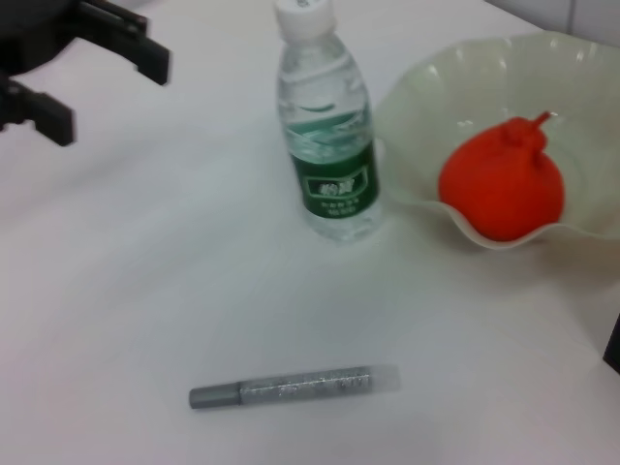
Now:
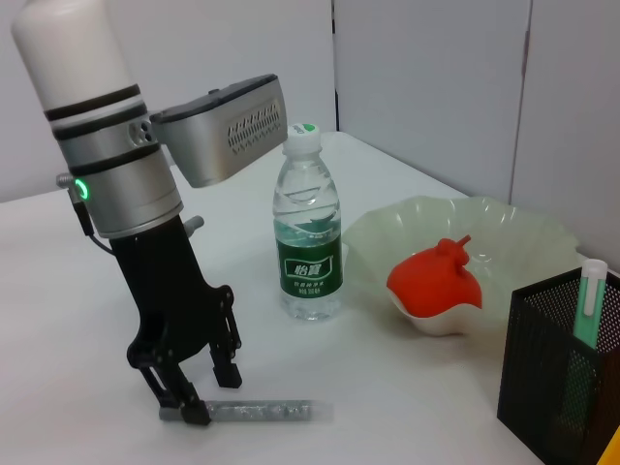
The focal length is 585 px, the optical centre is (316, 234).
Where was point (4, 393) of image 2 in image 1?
[0, 391]
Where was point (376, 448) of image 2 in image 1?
[460, 421]
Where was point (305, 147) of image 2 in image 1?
[314, 27]
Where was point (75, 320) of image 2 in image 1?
[61, 272]
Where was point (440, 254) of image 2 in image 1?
[510, 143]
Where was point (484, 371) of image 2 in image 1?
[578, 290]
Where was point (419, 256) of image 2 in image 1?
[480, 144]
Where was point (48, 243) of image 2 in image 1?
[6, 161]
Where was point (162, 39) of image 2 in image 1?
out of view
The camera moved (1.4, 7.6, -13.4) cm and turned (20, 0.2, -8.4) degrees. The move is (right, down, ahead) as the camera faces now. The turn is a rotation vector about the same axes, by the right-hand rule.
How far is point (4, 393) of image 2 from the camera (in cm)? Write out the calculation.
In image 1: (0, 391)
Lens distortion: small
Corrected for the turn = (0, 391) rotated by (-20, -0.2, 8.4) degrees = (-93, 582)
Shift in y = 582 − 393 = 189 px
Pixels from centre = 582 − 234 = 348 px
Depth = (focal length × move down − pixels from centre × move ahead) / shift = (585 × 7.6 − 348 × (-13.4)) / 189 = (4446 − (-4663.2)) / 189 = 9109.2 / 189 = 48.2 cm
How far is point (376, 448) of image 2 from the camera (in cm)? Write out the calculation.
In image 1: (460, 421)
Lens distortion: small
Corrected for the turn = (460, 421) rotated by (-20, -0.2, 8.4) degrees = (436, 711)
Shift in y = 711 − 448 = 263 px
Pixels from centre = 711 − 234 = 477 px
Depth = (focal length × move down − pixels from centre × move ahead) / shift = (585 × 7.6 − 477 × (-13.4)) / 263 = (4446 − (-6391.8)) / 263 = 10837.8 / 263 = 41.2 cm
